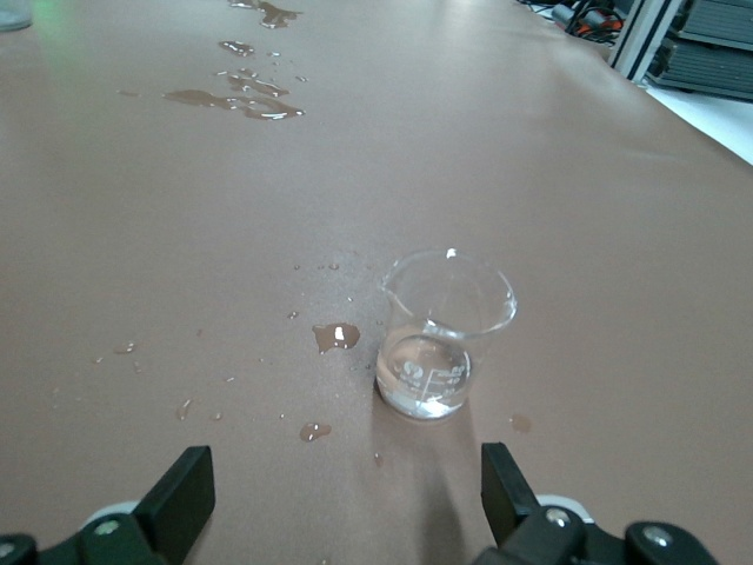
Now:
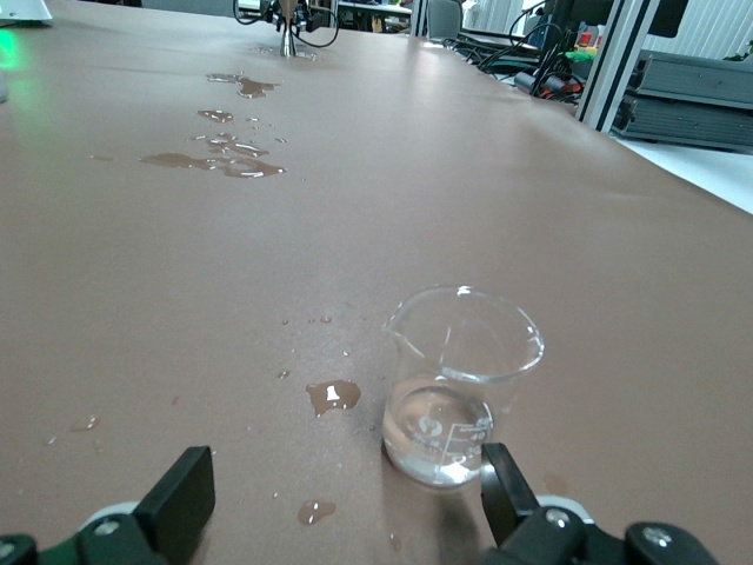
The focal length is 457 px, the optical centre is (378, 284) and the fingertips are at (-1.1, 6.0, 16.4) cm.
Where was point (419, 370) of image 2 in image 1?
[409, 321]
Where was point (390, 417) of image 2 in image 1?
[381, 359]
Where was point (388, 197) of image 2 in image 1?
[404, 145]
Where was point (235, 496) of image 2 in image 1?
[249, 414]
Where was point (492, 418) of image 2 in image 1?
[470, 366]
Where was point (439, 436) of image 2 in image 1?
[420, 378]
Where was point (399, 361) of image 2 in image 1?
[392, 313]
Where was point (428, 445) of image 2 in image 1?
[411, 385]
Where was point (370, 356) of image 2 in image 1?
[371, 302]
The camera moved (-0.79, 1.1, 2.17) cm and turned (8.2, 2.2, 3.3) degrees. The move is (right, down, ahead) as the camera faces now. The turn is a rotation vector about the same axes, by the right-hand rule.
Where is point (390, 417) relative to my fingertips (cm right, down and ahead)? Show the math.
Same point in image 1: (381, 359)
Lens distortion: small
Without the rotation = (381, 359) rotated by (-8.2, -2.2, -3.3) degrees = (370, 428)
Parallax in x = 370 - 390 = -20 px
Pixels from centre = 370 - 378 = -8 px
Depth = (focal length · move right - pixels from centre · move ahead) / parallax = (457 · (-0.79) - (-8) · 2.17) / (-20) = (-361.03 - (-17.36)) / (-20) = -343.67 / (-20) = 17.2 cm
Right of the camera = (x - centre x) · depth / focal length = (390 - 378) · 17.2 / 457 = 0.5 cm
Down from the camera = (y - centre y) · depth / focal length = (417 - 284) · 17.2 / 457 = 5.0 cm
Offset = (right, down, depth) - fingertips = (0.5, 5.0, 17.2) - (-1.1, 6.0, 16.4) = (1.6, -1.0, 0.8) cm
Between the fingers? maybe
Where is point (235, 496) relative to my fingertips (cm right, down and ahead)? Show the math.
Same point in image 1: (249, 414)
Lens distortion: small
Without the rotation = (249, 414) rotated by (-8.2, -2.2, -3.3) degrees = (232, 499)
Parallax in x = 232 - 235 = -3 px, too small to triangulate
Estimated depth ≈ 16.0 cm
Right of the camera = (x - centre x) · depth / focal length = (235 - 378) · 16.0 / 457 = -5.0 cm
Down from the camera = (y - centre y) · depth / focal length = (496 - 284) · 16.0 / 457 = 7.4 cm
Offset = (right, down, depth) - fingertips = (-5.0, 7.4, 16.0) - (-1.1, 6.0, 16.4) = (-3.9, 1.4, -0.4) cm
Between the fingers? maybe
